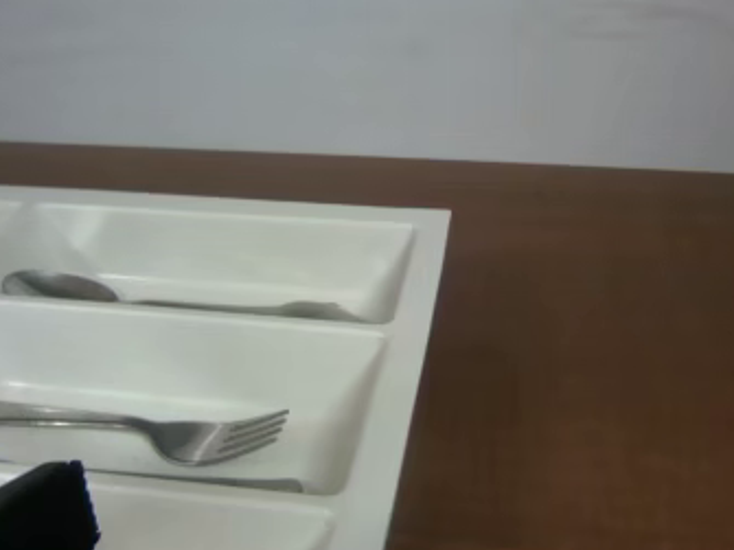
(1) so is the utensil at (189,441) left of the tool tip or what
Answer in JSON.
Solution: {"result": true}
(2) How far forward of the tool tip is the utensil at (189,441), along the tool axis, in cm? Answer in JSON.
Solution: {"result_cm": 18.8}
